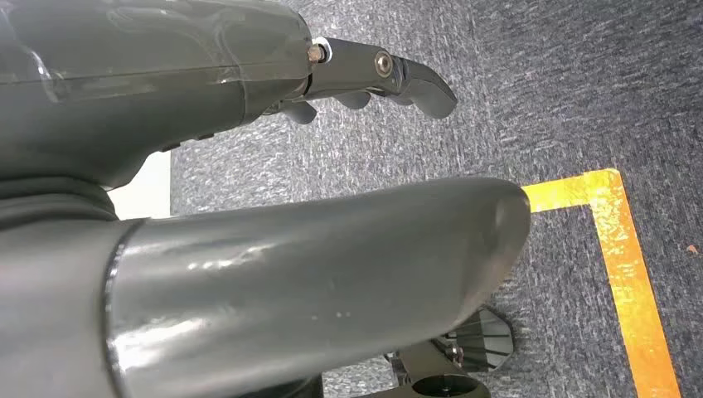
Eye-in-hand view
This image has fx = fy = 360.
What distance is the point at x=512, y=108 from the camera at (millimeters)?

About 451 millimeters.

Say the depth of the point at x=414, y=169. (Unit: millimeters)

About 511 millimeters.

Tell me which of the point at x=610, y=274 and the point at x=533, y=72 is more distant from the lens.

The point at x=533, y=72.

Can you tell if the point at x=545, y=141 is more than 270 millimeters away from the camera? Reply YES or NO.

YES.

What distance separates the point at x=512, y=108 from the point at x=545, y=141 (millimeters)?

About 60 millimeters.

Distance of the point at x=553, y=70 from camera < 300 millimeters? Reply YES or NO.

NO.

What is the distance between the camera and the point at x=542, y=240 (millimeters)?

About 423 millimeters.

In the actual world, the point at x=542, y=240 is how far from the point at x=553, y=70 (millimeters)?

About 206 millimeters.

